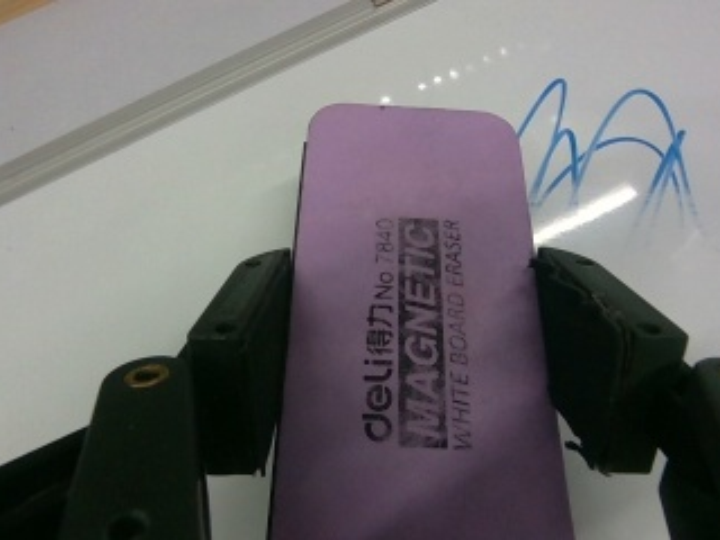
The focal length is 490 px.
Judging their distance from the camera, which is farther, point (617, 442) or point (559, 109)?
point (559, 109)

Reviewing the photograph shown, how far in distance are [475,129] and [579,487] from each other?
0.082 m

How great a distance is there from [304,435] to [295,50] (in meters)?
0.148

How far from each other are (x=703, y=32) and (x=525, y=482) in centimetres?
15.8

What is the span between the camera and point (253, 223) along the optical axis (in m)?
0.152

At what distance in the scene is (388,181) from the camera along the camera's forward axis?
9.7cm

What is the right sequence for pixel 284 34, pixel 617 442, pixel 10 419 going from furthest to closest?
pixel 284 34 → pixel 10 419 → pixel 617 442

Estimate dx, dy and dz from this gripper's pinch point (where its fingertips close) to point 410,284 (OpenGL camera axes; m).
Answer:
(-0.002, 0.005, 0.025)

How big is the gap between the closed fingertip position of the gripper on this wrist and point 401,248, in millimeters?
25

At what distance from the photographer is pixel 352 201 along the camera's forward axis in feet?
0.313

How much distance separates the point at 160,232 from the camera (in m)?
0.156

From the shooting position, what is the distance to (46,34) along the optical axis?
0.228 meters

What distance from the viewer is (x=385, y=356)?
0.083 metres

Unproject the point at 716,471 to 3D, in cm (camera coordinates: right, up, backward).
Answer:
(4.0, -2.3, -5.4)

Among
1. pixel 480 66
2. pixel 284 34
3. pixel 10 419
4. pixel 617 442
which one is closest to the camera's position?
pixel 617 442

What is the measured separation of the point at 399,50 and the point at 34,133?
0.492ft

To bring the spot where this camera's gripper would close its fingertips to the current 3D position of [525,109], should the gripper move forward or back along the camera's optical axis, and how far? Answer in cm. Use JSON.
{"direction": "forward", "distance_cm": 3.9}

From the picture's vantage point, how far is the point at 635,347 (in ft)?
0.212

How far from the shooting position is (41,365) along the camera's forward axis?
14.4 centimetres

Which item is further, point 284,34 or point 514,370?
point 284,34

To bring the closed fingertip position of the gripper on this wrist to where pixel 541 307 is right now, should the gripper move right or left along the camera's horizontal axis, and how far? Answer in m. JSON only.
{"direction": "right", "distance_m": 0.021}

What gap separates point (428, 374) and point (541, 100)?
11.0 centimetres

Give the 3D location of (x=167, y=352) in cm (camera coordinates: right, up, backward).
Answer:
(-5.4, -2.3, -13.9)

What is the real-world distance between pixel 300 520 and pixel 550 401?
45 mm

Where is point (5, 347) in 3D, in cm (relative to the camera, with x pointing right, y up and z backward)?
(-10.7, -2.4, -14.9)

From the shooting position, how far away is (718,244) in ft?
0.408

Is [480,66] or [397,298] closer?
[397,298]
